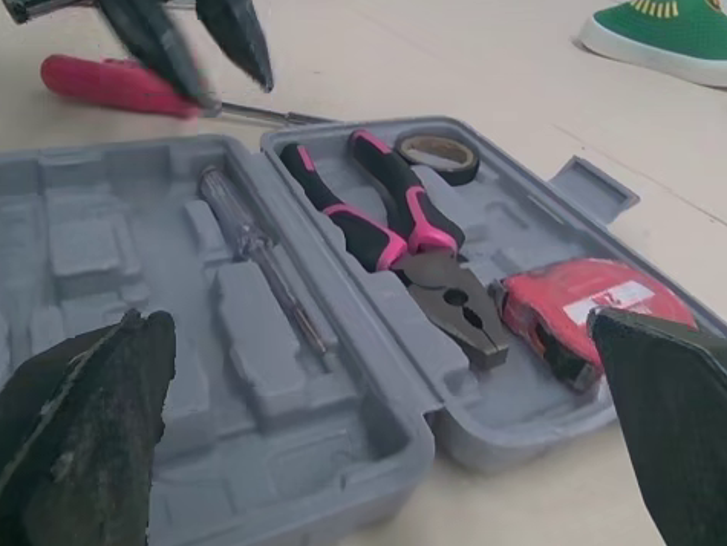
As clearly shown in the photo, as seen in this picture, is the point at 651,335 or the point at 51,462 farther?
the point at 651,335

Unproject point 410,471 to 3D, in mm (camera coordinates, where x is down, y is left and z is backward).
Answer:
(49, -12, -150)

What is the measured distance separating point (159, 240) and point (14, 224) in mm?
60

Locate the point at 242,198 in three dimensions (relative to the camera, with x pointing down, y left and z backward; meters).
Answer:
(-0.032, 0.052, -0.256)

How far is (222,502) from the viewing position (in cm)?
14.7

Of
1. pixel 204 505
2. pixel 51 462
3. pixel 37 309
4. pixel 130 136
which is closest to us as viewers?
pixel 51 462

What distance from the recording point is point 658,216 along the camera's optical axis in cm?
31.5

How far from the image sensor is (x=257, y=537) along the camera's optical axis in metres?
0.132

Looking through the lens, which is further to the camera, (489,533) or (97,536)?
(489,533)

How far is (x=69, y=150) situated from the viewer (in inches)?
9.96

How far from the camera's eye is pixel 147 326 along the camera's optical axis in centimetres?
9.0

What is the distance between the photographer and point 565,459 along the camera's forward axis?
17.8 centimetres

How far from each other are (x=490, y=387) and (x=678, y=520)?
0.386ft

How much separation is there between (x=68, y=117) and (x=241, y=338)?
21.5 cm

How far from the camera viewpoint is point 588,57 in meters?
0.556

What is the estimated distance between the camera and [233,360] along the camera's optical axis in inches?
6.95

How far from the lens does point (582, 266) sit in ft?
0.745

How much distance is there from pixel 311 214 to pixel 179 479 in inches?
4.70

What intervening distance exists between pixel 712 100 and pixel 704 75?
0.160 feet

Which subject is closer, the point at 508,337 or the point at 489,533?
the point at 489,533

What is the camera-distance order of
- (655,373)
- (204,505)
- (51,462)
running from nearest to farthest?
(51,462) → (655,373) → (204,505)

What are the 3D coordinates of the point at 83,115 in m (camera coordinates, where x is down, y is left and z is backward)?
(-0.087, 0.155, -0.327)

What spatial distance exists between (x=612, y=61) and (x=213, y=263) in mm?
478
